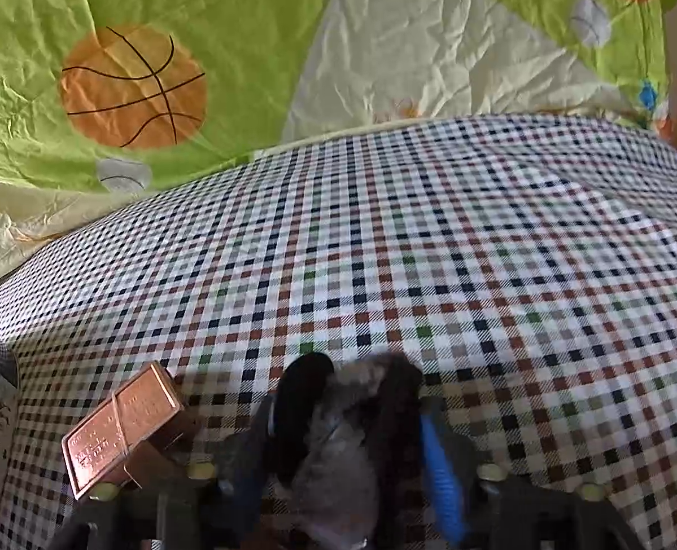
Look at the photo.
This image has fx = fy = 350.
From the camera's viewpoint, the farther of the copper box at (121,429) and the checked cloth at (510,265) is the checked cloth.
How much farther pixel (295,273) is than pixel (349,520) from the camera: 12 centimeters.
For pixel (624,469) versus pixel (237,101), closer to the camera is pixel (624,469).
Out of pixel (587,107) and pixel (584,416), closest to the camera is pixel (584,416).
The camera sees pixel (578,382) at a depth of 12 centimeters.
Going straight from the copper box at (121,429) to the checked cloth at (510,265) covers 21 centimeters.
